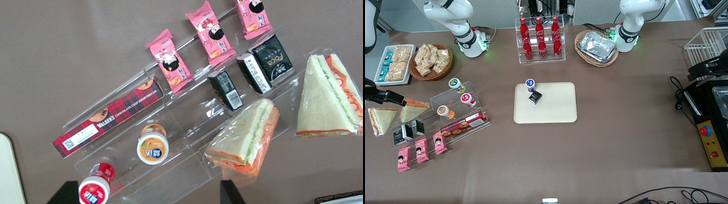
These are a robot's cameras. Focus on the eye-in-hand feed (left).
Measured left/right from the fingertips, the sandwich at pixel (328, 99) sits 251 millimeters to the right.
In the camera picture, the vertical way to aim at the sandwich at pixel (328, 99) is up.
